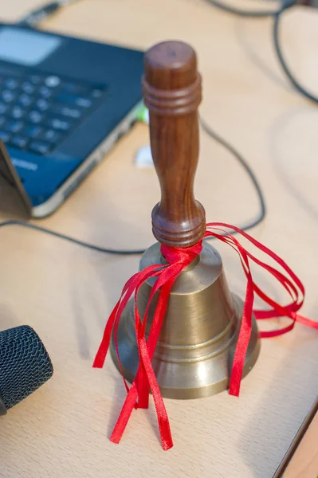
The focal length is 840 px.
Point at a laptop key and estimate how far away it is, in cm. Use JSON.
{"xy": [74, 100], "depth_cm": 74.5}
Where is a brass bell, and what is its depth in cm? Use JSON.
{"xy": [182, 225], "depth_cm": 47.5}
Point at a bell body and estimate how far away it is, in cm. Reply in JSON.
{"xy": [189, 330], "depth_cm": 51.7}
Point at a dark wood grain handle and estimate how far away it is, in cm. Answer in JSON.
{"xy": [174, 140], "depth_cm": 43.4}
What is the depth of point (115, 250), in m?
0.637
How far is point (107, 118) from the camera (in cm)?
73.1
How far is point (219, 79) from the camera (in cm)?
81.8
